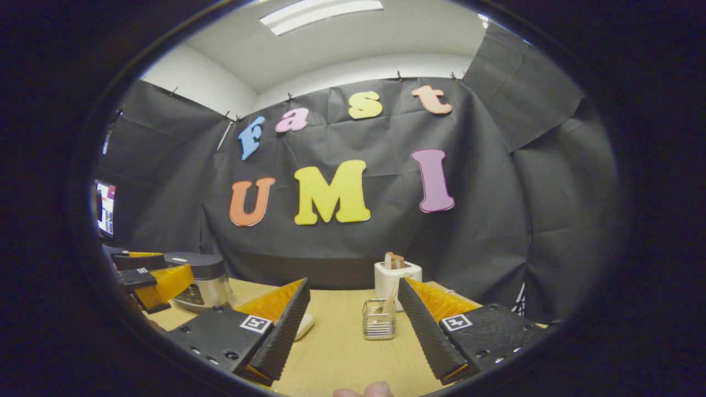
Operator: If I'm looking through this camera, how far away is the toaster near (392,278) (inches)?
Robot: 18.5 in
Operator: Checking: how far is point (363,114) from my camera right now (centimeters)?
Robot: 86.0 cm
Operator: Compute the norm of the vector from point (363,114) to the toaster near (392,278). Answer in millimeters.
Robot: 920 mm
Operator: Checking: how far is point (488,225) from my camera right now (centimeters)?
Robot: 60.7 cm
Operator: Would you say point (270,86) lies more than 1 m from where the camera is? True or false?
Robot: True
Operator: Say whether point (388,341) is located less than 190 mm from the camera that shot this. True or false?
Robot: False
